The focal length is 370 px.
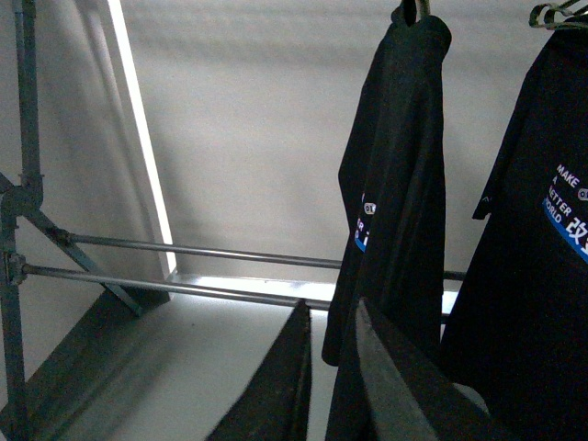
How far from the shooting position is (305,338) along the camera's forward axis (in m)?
0.082

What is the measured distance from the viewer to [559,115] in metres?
0.513

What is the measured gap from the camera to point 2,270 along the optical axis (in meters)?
1.034

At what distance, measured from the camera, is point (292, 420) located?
0.067 meters

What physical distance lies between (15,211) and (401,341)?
1.272 meters

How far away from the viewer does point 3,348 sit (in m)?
1.130

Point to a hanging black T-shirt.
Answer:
[396,184]

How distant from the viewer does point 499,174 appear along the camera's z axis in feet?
2.052

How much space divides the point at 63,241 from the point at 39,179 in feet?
0.751

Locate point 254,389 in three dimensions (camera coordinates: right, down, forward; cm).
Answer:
(-0.7, 2.9, 6.5)

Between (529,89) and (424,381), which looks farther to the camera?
(529,89)

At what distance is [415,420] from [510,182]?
2.152 feet

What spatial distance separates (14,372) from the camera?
1155mm

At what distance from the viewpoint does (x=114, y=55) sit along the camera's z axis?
1.273m

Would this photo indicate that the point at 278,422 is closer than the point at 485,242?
Yes

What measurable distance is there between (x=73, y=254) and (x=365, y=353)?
144.6 centimetres

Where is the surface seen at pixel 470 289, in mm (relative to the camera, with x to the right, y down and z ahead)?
(347, 128, 716)

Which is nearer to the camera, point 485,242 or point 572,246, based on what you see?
point 572,246
